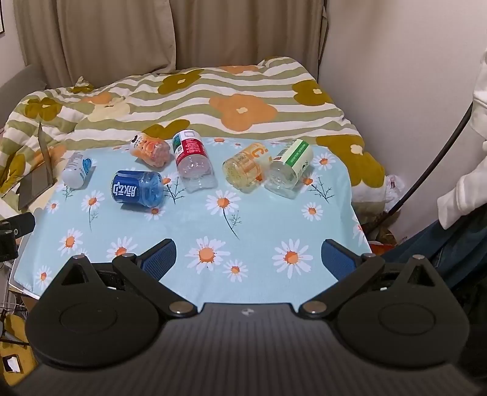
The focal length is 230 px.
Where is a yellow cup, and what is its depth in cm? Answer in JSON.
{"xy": [246, 167], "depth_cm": 40.3}
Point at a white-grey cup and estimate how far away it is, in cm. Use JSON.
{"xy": [76, 171], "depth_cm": 39.6}
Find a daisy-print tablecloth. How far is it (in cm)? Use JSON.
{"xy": [250, 219], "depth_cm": 38.7}
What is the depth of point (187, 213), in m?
0.391
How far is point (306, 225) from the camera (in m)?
0.379
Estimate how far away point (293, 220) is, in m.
0.387
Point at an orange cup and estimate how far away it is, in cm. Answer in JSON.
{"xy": [151, 150], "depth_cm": 42.7}
